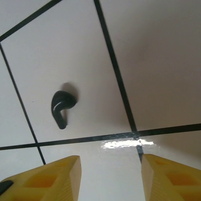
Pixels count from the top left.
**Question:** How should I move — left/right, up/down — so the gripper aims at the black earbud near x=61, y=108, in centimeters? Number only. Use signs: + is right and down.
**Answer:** [-3.5, -1.5]

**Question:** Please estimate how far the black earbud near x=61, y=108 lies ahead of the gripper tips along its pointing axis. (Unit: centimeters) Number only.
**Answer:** 3.7

